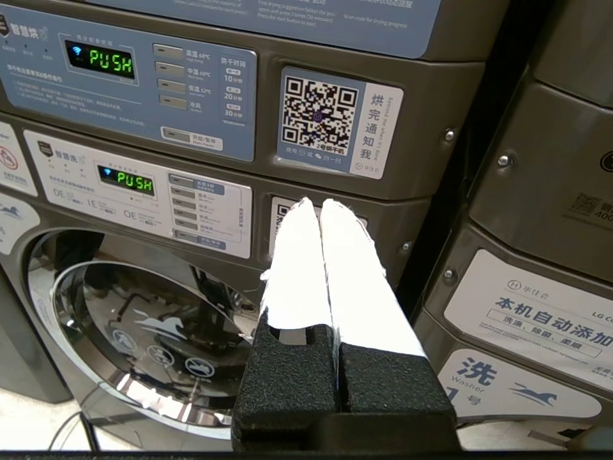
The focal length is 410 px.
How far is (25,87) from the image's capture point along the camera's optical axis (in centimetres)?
40.4

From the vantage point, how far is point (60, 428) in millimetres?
1100

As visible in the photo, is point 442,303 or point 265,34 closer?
point 265,34

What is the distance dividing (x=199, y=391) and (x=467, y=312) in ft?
1.786

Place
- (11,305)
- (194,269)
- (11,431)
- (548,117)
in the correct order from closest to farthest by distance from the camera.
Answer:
1. (548,117)
2. (194,269)
3. (11,305)
4. (11,431)

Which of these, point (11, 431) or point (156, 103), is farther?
point (11, 431)

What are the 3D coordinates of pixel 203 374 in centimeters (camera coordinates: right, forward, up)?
(-18.4, 72.4, -25.6)

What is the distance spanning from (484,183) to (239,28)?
0.237 metres

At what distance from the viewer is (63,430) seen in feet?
3.602

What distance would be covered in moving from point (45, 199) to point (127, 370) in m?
0.428

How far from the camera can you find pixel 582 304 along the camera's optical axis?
1.191 ft

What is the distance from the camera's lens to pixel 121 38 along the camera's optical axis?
0.341 m

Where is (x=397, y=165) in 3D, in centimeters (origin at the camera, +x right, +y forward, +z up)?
(7.8, 36.5, 5.6)

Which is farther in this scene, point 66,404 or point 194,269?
point 66,404

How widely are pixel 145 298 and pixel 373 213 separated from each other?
406 millimetres

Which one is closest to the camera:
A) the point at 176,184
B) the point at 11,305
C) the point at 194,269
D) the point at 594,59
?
the point at 594,59

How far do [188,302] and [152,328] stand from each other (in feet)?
0.434

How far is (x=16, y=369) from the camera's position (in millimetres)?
1033

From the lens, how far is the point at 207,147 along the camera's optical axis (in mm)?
391

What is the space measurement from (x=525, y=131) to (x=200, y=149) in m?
0.275

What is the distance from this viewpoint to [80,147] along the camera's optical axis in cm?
43.8

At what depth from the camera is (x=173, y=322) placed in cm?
64.9

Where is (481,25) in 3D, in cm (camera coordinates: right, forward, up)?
(12.1, 29.4, 14.2)
